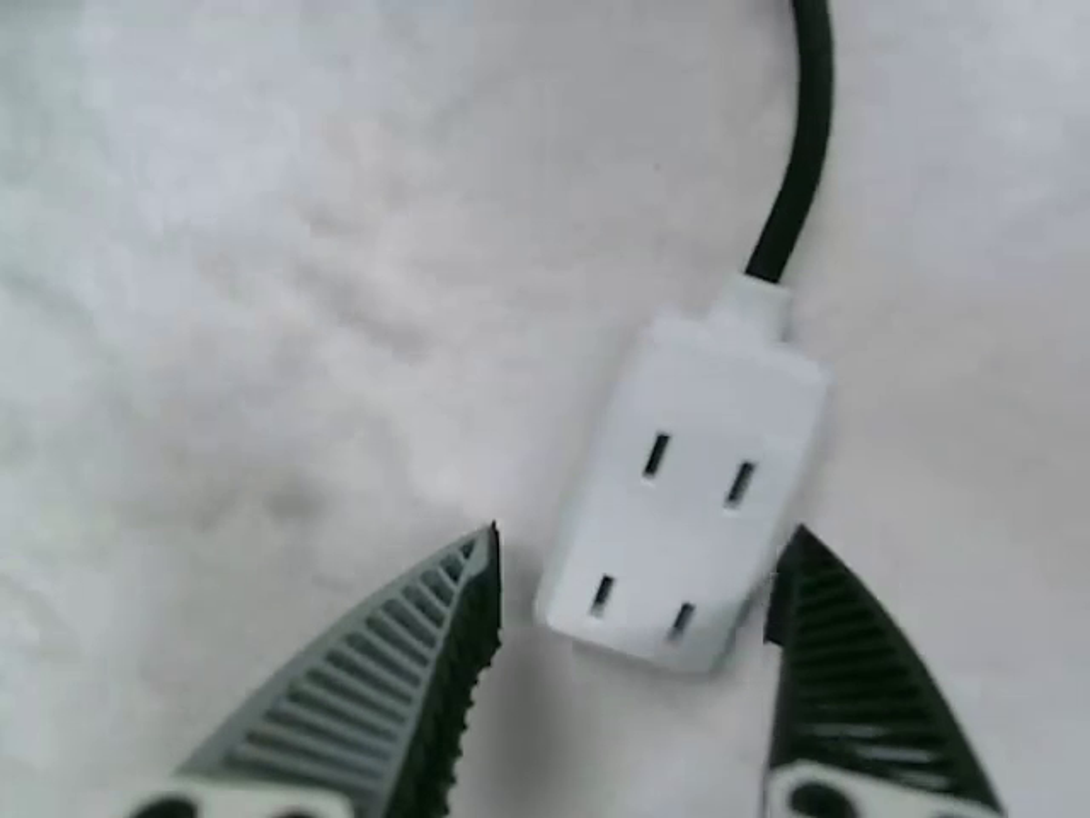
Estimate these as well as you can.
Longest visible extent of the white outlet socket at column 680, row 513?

Roughly 6.6 centimetres.

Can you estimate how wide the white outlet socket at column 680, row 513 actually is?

Roughly 3.3 centimetres.

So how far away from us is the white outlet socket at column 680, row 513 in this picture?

Roughly 12.4 centimetres.

